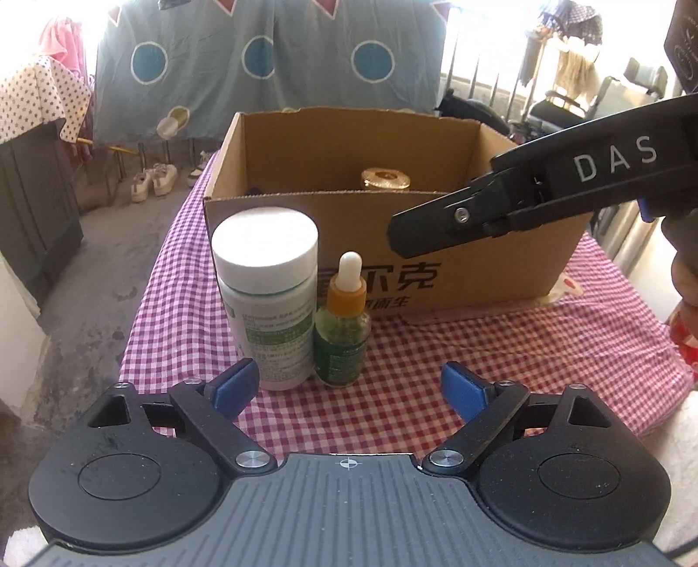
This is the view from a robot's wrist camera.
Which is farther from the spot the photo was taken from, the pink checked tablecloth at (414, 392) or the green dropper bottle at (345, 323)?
The pink checked tablecloth
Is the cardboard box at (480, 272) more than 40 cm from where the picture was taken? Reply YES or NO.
NO
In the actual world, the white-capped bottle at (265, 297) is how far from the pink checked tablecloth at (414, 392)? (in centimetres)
12.0 cm
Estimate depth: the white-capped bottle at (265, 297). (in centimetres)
13.9 cm
